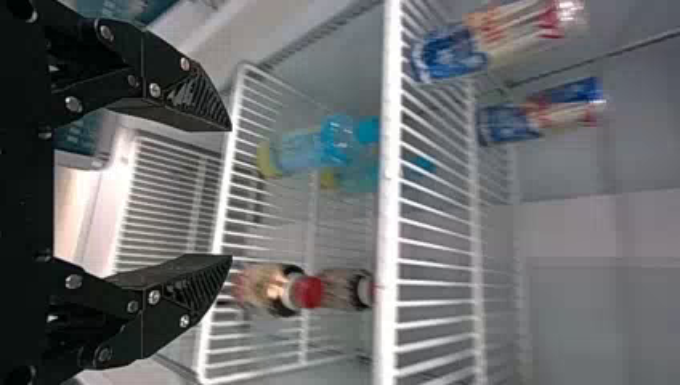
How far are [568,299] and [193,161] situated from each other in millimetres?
905

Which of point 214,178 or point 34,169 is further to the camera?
point 214,178

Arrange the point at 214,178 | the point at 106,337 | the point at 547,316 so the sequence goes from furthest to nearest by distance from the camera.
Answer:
1. the point at 214,178
2. the point at 547,316
3. the point at 106,337

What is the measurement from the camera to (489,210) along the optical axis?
0.557 metres

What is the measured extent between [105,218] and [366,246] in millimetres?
601

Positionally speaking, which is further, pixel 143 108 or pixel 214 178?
pixel 214 178

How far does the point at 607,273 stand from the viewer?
45.4 cm

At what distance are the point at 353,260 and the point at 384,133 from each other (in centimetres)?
44.6

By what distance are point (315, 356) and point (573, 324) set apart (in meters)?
0.399

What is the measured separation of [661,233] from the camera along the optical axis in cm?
41.8

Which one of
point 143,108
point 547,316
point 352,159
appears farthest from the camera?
point 547,316

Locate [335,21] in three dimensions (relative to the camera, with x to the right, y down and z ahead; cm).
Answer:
(-1.2, -21.6, 44.3)

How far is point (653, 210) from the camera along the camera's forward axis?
426 mm

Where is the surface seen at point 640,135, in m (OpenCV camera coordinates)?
(0.394, -0.074, 0.461)

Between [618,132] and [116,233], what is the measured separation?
0.976 meters

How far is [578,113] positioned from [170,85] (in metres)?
0.392

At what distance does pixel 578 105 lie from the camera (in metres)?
0.365

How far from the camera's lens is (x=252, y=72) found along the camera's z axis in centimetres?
55.8

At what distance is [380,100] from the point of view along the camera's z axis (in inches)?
24.80

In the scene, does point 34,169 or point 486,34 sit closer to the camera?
point 34,169

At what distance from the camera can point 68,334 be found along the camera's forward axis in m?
0.106

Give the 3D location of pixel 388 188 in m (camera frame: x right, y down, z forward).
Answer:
(0.035, -0.002, 0.284)

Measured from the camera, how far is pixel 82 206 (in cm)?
76.4
